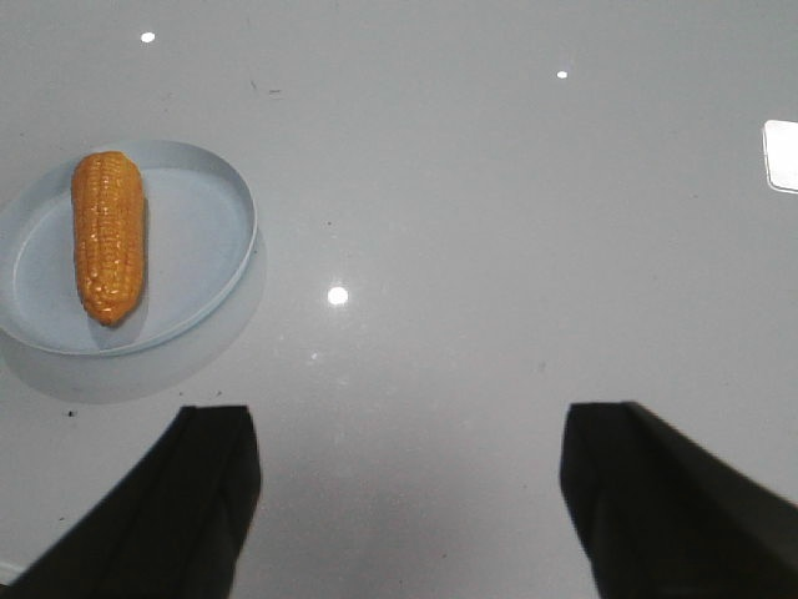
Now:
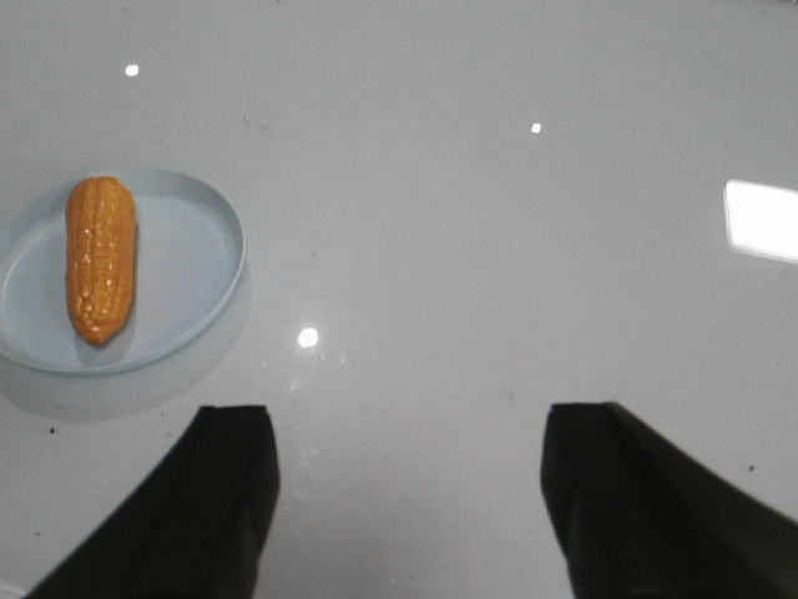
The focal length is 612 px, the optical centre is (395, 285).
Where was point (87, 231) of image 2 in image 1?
[93, 209]
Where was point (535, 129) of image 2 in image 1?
[561, 75]
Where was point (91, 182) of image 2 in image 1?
[95, 158]
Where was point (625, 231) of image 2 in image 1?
[659, 183]
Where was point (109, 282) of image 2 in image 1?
[117, 261]
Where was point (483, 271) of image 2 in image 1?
[507, 233]
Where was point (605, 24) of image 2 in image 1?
out of view
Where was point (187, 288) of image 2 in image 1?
[200, 264]
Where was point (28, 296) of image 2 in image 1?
[40, 278]
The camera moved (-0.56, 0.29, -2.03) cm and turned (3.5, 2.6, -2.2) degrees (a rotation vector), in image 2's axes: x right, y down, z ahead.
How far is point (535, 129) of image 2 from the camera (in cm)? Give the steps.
Match in image 1: (561, 75)
Lens distortion: small
Corrected for the turn = (561, 75) rotated by (-3.5, -2.6, 2.2) degrees = (536, 124)
Parallax in y = 124 - 129 = -5 px, too small to triangulate
Depth by eye: about 57.4 cm
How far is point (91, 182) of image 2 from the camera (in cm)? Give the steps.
Match in image 1: (95, 158)
Lens distortion: small
Corrected for the turn = (95, 158) rotated by (-3.5, -2.6, 2.2) degrees = (68, 182)
Parallax in x = 68 - 91 = -23 px
Pixels from centre = 68 - 395 = -327 px
Depth = (focal length * move right - pixels from centre * move ahead) / parallax = (612 * (-0.56) - (-327) * (-2.03)) / (-23) = (-342.72 - 663.81) / (-23) = -1006.53 / (-23) = 43.8 cm
